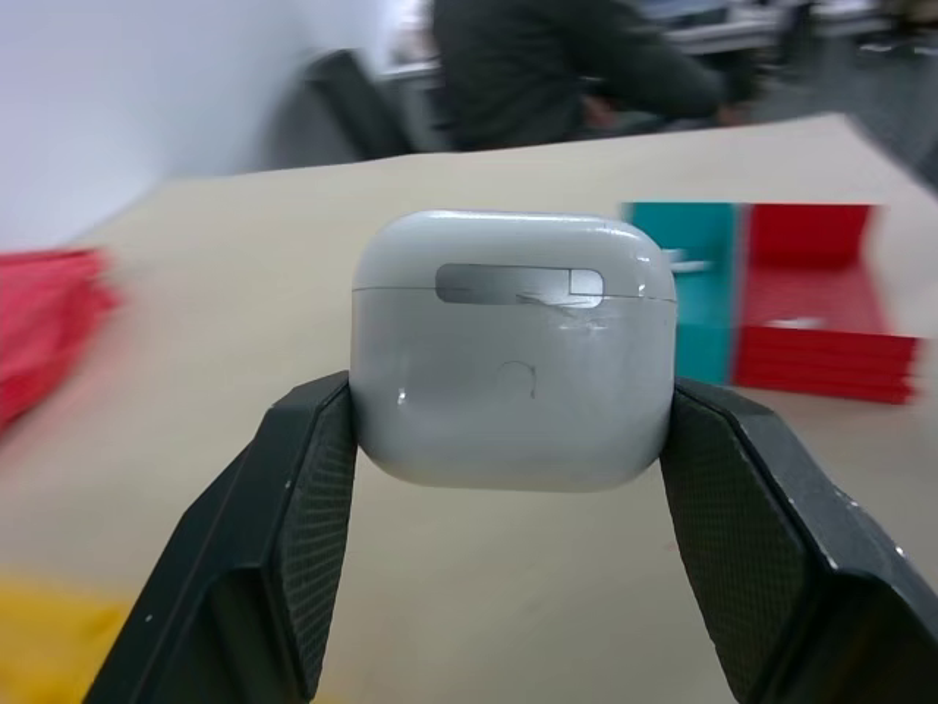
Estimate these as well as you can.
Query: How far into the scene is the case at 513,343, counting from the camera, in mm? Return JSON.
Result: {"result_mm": 88}
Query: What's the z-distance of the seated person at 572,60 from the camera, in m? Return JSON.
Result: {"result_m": 0.917}
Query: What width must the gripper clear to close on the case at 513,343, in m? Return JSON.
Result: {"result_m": 0.052}
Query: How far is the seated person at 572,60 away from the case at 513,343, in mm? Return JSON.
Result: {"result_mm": 965}
